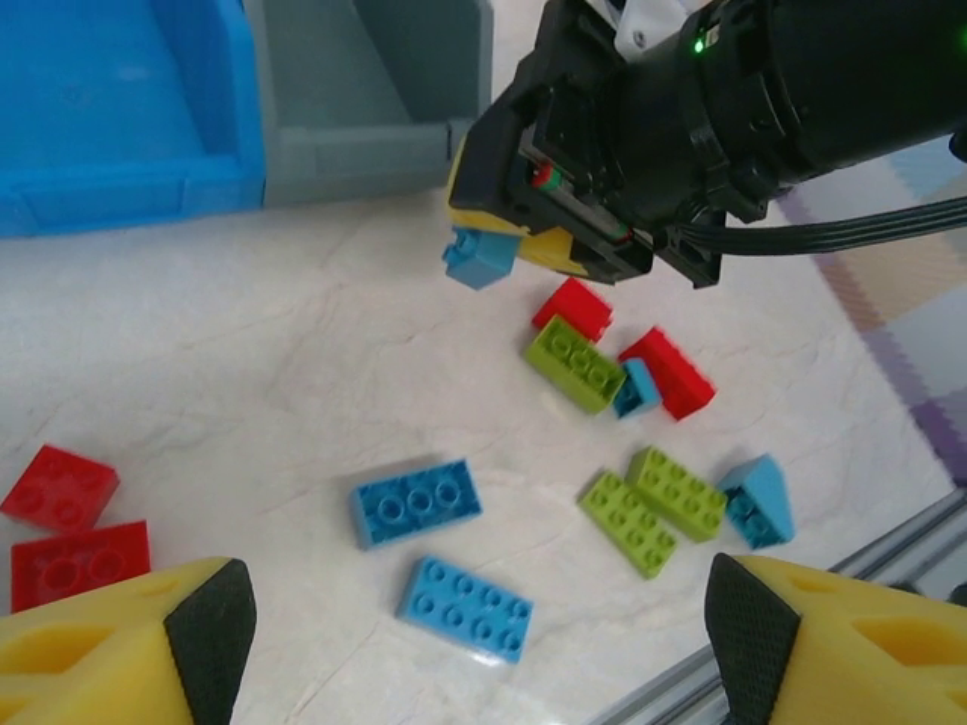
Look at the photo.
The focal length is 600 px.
Looking at the image, the green brick located at <562, 355> is positioned relative to the blue bin located at <129, 114> in this vertical direction: down.
The way the green lego located at <670, 490> must go, vertically in the frame, to land at the blue brick located at <451, 603> is down.
As seen in the photo, from the blue brick located at <451, 603> the gripper is off to the right.
Relative to the blue bin located at <129, 114>, the green lego located at <670, 490> is on the right in the image.
From the camera's view, relative to the blue bin located at <129, 114>, the green brick located at <562, 355> is on the right.
